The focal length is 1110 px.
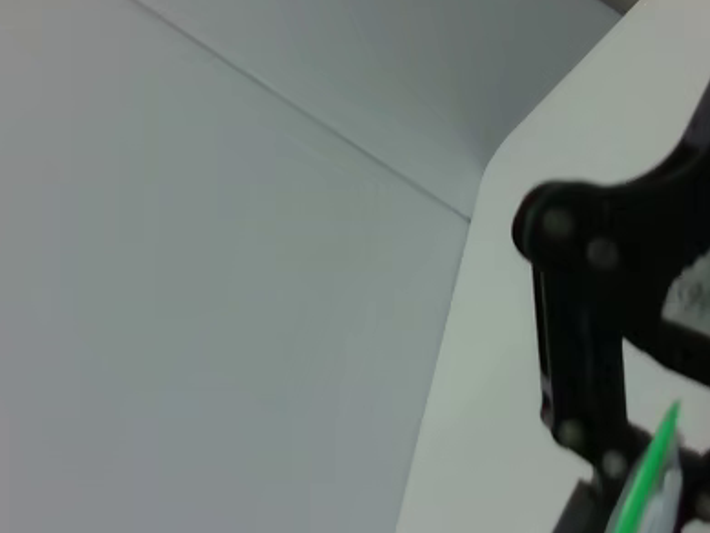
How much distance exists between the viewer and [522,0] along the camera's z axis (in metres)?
0.835

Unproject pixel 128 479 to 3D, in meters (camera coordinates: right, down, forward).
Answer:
(-0.096, 0.091, 0.467)

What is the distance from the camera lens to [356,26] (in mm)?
717

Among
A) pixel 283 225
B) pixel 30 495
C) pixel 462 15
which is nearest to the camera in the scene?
pixel 30 495

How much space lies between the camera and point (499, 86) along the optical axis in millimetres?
768

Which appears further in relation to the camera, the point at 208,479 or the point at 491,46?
the point at 491,46

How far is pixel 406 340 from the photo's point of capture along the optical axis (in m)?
0.603

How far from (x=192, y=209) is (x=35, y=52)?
0.112 m

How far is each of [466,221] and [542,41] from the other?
212mm

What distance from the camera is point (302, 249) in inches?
23.42

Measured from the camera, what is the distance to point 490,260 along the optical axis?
0.618 meters

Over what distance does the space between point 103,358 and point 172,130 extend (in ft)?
0.485

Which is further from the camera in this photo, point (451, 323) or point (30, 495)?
point (451, 323)

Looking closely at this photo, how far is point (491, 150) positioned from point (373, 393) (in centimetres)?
22.1

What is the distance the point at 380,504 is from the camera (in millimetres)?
537

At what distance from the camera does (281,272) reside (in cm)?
57.6

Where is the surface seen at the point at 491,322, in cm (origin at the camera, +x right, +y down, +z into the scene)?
(6.7, 2.7, 55.4)

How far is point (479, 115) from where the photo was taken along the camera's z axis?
740 millimetres

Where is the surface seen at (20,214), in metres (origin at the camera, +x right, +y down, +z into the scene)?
(-0.153, -0.024, 0.500)

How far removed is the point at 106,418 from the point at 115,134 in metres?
0.158

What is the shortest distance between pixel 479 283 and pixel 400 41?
203 millimetres

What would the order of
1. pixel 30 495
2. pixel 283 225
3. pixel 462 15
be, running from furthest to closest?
pixel 462 15
pixel 283 225
pixel 30 495
